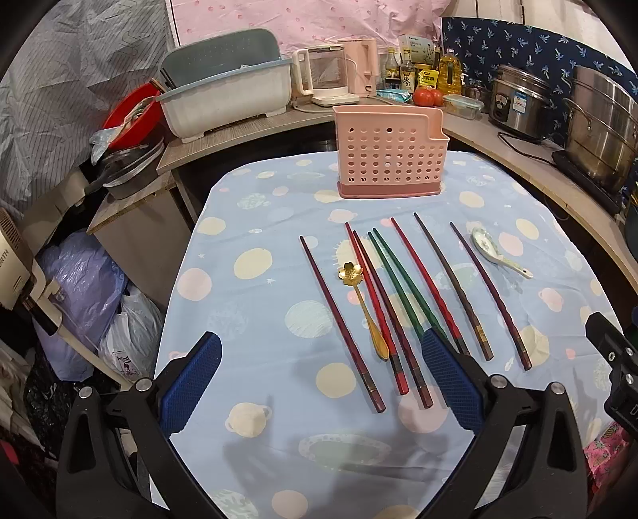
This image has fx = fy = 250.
<question>The gold spoon @ (361,304) — depth? Answer in a sentence.</question>
<answer>The camera is separated from the gold spoon @ (361,304) by 10.1 inches.</answer>
<question>From this vantage point, how far off is pixel (412,64)? Answer in a sentence.</question>
<answer>Looking through the camera, pixel (412,64) is about 34.4 inches away.</answer>
<question>I'm checking: the chopsticks @ (401,304) further than 5 inches from the camera? (yes/no)</question>
<answer>yes</answer>
<question>Depth to the pink holder @ (389,158), please. Answer in a sentence.</question>
<answer>The distance between the camera and the pink holder @ (389,158) comes out to 13.5 inches.</answer>
<question>What depth does the camera see pixel (241,113) at? Answer in a sentence.</question>
<answer>The camera depth at pixel (241,113) is 23.5 inches.</answer>
<question>Which is closer to where the photo was taken from, pixel (184,274) or pixel (271,382)? Answer in a sentence.</question>
<answer>Between pixel (184,274) and pixel (271,382), the lens is nearest to pixel (271,382).</answer>
<question>From the chopsticks @ (401,304), how far is the pink holder @ (389,158)? Answer in a sentence.</question>
<answer>As the crow flies, the chopsticks @ (401,304) to the pink holder @ (389,158) is 8.8 inches.</answer>
<question>Which is the more distant of pixel (524,186) and pixel (393,317)? Answer in a sentence.</question>
<answer>Of the pair pixel (524,186) and pixel (393,317), the one farther out is pixel (524,186).</answer>
